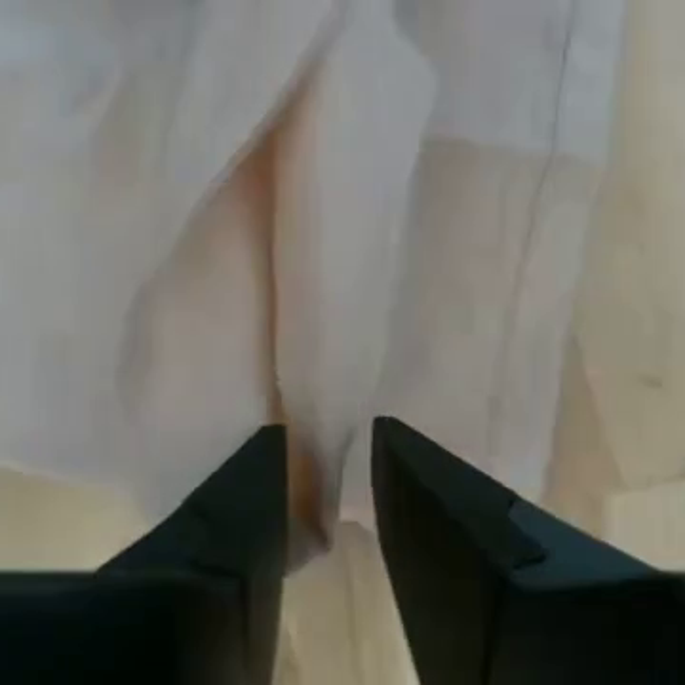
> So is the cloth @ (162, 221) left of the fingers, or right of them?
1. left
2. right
1.
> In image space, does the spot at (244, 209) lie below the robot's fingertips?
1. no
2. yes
1.
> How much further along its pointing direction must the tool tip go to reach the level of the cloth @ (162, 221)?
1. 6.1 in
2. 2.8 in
2.
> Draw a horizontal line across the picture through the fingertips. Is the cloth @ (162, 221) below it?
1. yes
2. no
2.
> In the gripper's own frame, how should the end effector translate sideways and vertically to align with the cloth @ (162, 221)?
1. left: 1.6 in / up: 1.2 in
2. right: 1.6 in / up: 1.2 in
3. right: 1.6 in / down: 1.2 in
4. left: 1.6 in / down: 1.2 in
1.
